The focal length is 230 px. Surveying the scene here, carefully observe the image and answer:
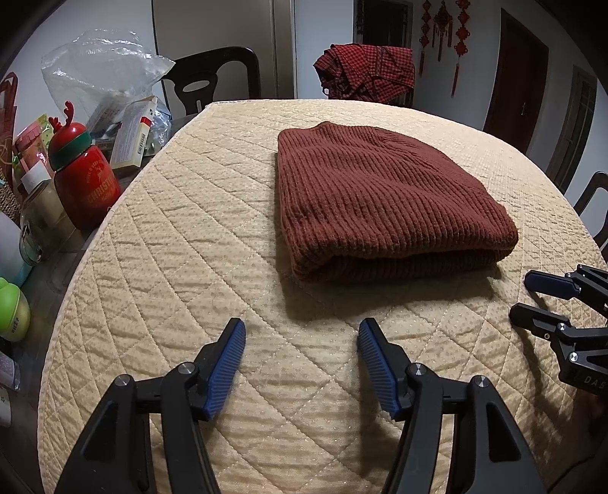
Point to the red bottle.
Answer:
[83,178]

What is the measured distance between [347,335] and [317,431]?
5.3 centimetres

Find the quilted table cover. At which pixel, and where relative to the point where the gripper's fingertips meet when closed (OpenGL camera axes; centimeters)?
[189,266], offset (-7.5, 3.1, -1.9)

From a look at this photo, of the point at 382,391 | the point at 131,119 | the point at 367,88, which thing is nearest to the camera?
the point at 382,391

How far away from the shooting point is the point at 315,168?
0.515 feet

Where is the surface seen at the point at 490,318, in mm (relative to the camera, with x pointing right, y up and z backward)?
(131, -40, -116)

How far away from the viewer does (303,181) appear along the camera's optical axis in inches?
5.75

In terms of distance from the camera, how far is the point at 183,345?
0.114 m

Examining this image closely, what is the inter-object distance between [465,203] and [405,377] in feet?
0.429

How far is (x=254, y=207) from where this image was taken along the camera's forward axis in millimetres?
188

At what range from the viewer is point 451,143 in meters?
0.313

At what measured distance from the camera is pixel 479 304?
0.124m

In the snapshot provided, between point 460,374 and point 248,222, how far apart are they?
18.0 centimetres

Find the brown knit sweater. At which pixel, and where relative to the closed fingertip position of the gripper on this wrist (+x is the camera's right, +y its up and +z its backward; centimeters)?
[380, 198], offset (4.7, 7.1, 0.4)

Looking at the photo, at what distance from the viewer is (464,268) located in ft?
0.449

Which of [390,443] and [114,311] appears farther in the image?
[114,311]

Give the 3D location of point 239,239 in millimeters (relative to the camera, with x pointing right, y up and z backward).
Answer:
(-43, 15, -166)

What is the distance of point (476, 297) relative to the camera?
128 mm

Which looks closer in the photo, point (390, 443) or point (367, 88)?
point (390, 443)

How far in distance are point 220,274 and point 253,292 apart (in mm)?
27
